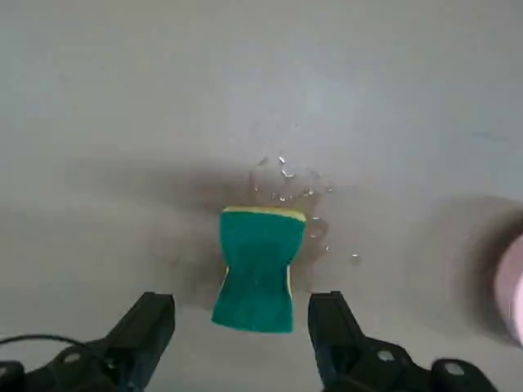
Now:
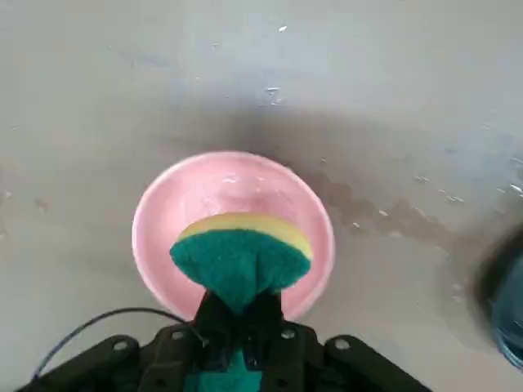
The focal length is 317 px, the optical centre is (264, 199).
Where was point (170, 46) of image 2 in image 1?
[510, 127]
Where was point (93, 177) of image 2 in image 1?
[416, 236]
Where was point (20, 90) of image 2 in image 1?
[372, 159]
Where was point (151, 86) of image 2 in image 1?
[487, 158]
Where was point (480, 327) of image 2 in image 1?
out of view
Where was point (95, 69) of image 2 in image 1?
[442, 144]
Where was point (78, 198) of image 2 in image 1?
[395, 255]
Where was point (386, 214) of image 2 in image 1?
out of view
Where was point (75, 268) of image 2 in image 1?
[373, 323]
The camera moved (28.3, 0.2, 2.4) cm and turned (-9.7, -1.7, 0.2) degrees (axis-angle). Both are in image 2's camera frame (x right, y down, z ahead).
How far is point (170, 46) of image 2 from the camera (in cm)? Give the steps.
Match in image 1: (510, 127)
Lens distortion: small
Corrected for the turn = (510, 127) rotated by (9.7, 1.7, -0.2) degrees = (540, 64)
Shift in x = 540 - 170 = 370 px
Pixels from centre = 540 - 264 = 276 px
Depth = (focal length · move right - pixels from centre · move ahead) / shift = (317 · 28.3 - 276 · 2.4) / 370 = (8971.1 - 662.4) / 370 = 8308.7 / 370 = 22.5 cm
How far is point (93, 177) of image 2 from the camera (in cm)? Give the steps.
Match in image 1: (416, 236)
Lens distortion: small
Corrected for the turn = (416, 236) rotated by (9.7, 1.7, -0.2) degrees = (427, 182)
Shift in x = 427 - 93 = 334 px
Pixels from centre = 427 - 264 = 163 px
Depth = (focal length · move right - pixels from centre · move ahead) / shift = (317 · 28.3 - 163 · 2.4) / 334 = (8971.1 - 391.2) / 334 = 8579.9 / 334 = 25.7 cm
